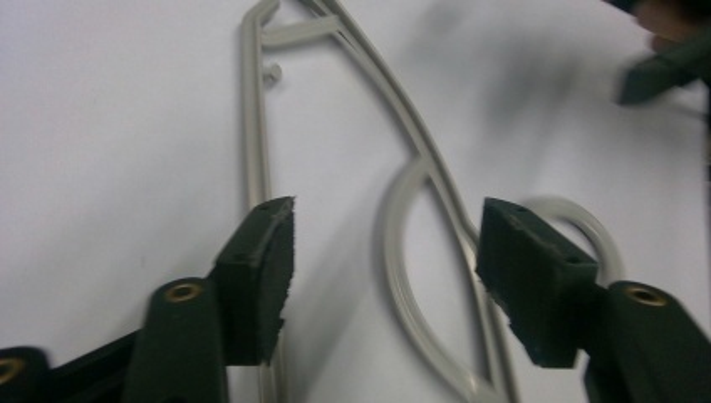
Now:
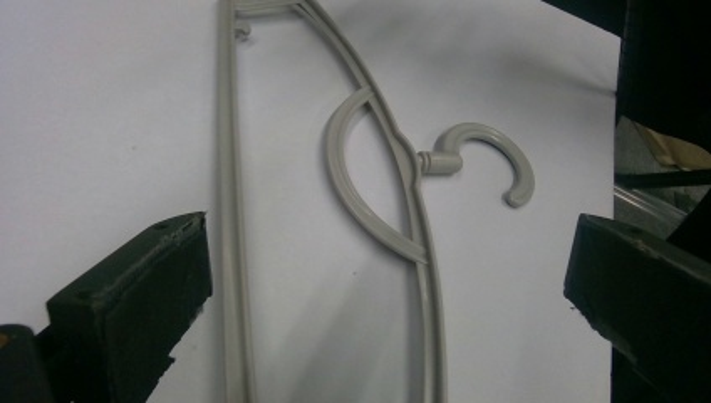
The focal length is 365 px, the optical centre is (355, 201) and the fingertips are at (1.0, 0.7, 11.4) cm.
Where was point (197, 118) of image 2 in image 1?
[221, 207]
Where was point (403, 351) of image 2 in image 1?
out of view
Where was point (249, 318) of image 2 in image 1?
out of view
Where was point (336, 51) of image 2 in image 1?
[386, 99]
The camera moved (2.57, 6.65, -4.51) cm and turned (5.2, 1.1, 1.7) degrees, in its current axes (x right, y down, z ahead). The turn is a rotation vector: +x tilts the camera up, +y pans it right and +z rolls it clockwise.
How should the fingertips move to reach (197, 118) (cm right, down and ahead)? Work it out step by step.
In image 1: (221, 207)
Lens distortion: small
With the camera's turn undone = (221, 207) rotated by (-5.2, -1.1, -1.7) degrees = (213, 245)
Shift in y = 245 - 118 = 127 px
Pixels from centre = 245 - 201 = 44 px
Depth = (focal length * move down - pixels from centre * move ahead) / shift = (365 * 6.65 - 44 * (-4.51)) / 127 = (2427.25 - (-198.44)) / 127 = 2625.69 / 127 = 20.7 cm
Right of the camera ~ -9.1 cm
Down from the camera ~ -4.8 cm
From the fingertips = (right, down, depth) - fingertips = (-9.1, -4.8, 20.7) - (1.0, 0.7, 11.4) = (-10.1, -5.5, 9.3) cm
Between the fingers? no
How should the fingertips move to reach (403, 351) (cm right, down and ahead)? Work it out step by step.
In image 1: out of view, so can't triangulate
Depth ~ 15.8 cm
Right of the camera = (x - centre x) * depth / focal length = (403 - 355) * 15.8 / 365 = 2.1 cm
Down from the camera = (y - centre y) * depth / focal length = (351 - 201) * 15.8 / 365 = 6.5 cm
From the fingertips = (right, down, depth) - fingertips = (2.1, 6.5, 15.8) - (1.0, 0.7, 11.4) = (1.1, 5.8, 4.4) cm
Between the fingers? no
